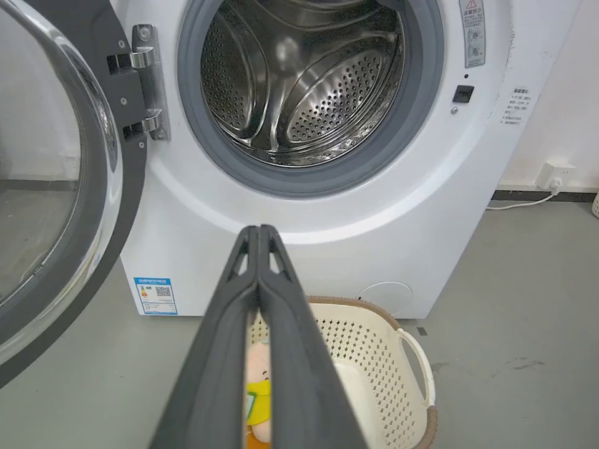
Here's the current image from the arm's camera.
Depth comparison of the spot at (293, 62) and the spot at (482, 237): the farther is the spot at (482, 237).
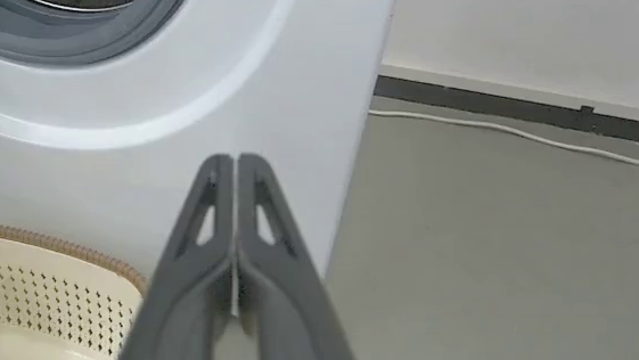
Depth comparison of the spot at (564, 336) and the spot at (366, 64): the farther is the spot at (564, 336).
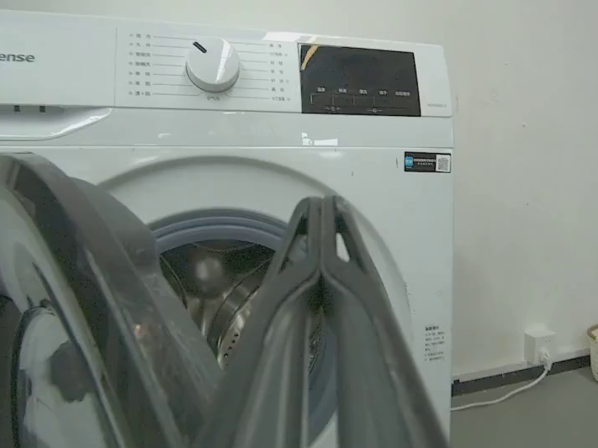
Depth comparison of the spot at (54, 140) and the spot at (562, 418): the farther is the spot at (562, 418).
